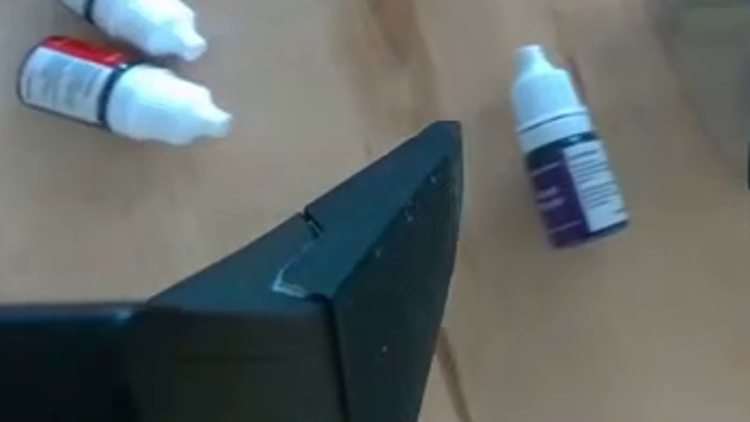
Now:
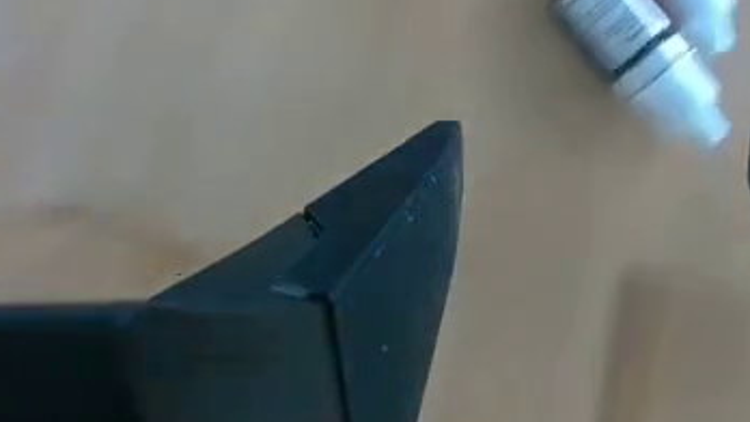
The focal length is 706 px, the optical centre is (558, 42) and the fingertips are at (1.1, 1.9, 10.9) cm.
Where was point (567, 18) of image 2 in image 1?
[34, 102]
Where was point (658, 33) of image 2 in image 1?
[111, 74]
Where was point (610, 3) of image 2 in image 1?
[56, 74]
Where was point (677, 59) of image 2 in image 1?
[140, 84]
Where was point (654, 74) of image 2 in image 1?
[125, 106]
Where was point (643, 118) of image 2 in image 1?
[143, 144]
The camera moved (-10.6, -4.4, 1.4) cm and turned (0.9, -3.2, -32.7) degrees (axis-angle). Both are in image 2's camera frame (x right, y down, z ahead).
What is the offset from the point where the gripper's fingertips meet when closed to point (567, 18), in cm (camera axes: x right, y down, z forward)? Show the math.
Match in image 1: (34, 102)
Lens distortion: small
With the camera's turn undone = (34, 102) rotated by (-0.9, 3.2, 32.7) degrees = (137, -160)
Parallax in x = 137 − 567 = -430 px
Pixels from centre = 137 − 558 = -421 px
Depth = (focal length × move right − pixels from centre × move ahead) / parallax = (706 × (-10.6) − (-421) × 1.4) / (-430) = (-7483.6 − (-589.4)) / (-430) = -6894.2 / (-430) = 16.0 cm
Right of the camera = (x − centre x) × depth / focal length = (567 − 558) × 16.0 / 706 = 0.2 cm
Down from the camera = (y − centre y) × depth / focal length = (18 − 42) × 16.0 / 706 = -0.5 cm
Offset = (right, down, depth) − fingertips = (0.2, -0.5, 16.0) − (1.1, 1.9, 10.9) = (-0.9, -2.4, 5.1) cm
Is that point where the fingertips would close? no
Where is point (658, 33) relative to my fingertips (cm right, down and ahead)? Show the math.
Match in image 1: (111, 74)
Lens distortion: small
With the camera's turn undone = (111, 74) rotated by (-0.9, 3.2, 32.7) degrees = (211, -144)
Parallax in x = 211 − 658 = -447 px
Pixels from centre = 211 − 558 = -347 px
Depth = (focal length × move right − pixels from centre × move ahead) / parallax = (706 × (-10.6) − (-347) × 1.4) / (-447) = (-7483.6 − (-485.8)) / (-447) = -6997.8 / (-447) = 15.7 cm
Right of the camera = (x − centre x) × depth / focal length = (658 − 558) × 15.7 / 706 = 2.2 cm
Down from the camera = (y − centre y) × depth / focal length = (33 − 42) × 15.7 / 706 = -0.2 cm
Offset = (right, down, depth) − fingertips = (2.2, -0.2, 15.7) − (1.1, 1.9, 10.9) = (1.1, -2.1, 4.8) cm
Is that point where the fingertips would close? no
